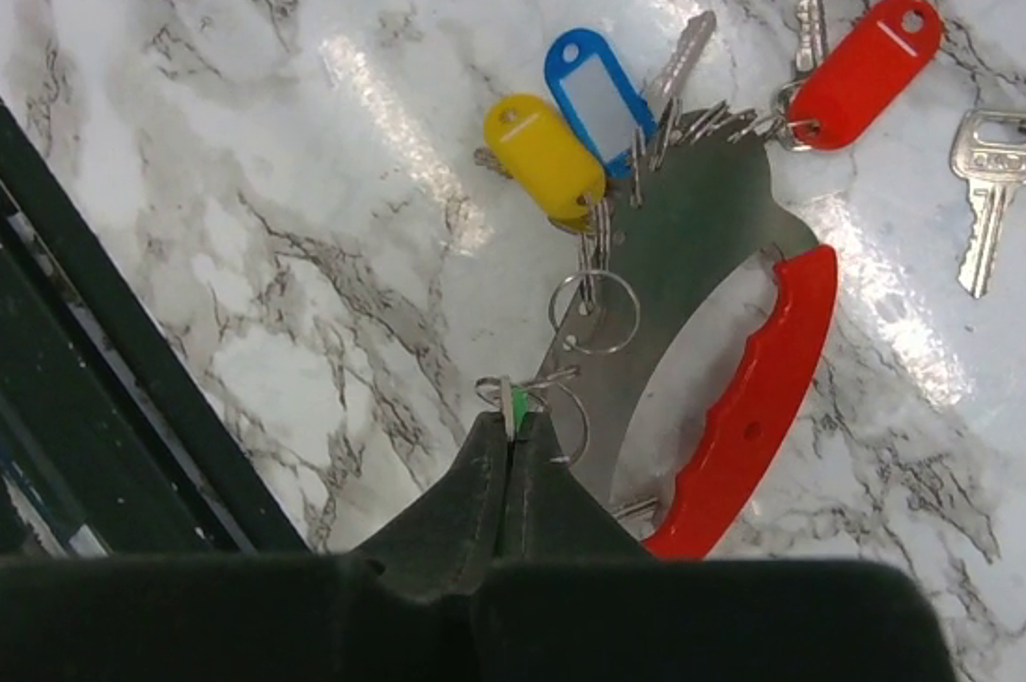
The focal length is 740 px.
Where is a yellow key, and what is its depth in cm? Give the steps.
Location: (528, 135)
Edges: (519, 180), (572, 133)
Span in the image = √((572 − 519)² + (180 − 133)²) = 71 px
Physical span ≈ 2.1 cm
Distance = focal length × physical span / span in the image = 740 × 2.1 / 71 = 21.9 cm
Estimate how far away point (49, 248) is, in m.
0.28
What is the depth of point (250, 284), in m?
0.26
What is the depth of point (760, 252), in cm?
22.5
